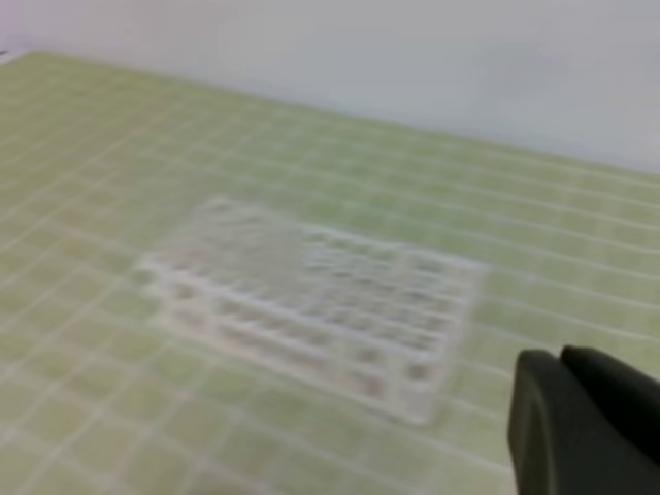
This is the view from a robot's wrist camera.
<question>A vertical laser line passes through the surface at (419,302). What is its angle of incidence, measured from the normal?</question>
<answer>About 3 degrees</answer>
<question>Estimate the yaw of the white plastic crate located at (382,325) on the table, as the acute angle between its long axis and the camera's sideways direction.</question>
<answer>About 27 degrees</answer>
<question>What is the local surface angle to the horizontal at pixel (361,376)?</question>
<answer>About 89 degrees</answer>
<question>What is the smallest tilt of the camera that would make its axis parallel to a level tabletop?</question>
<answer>About 37 degrees</answer>
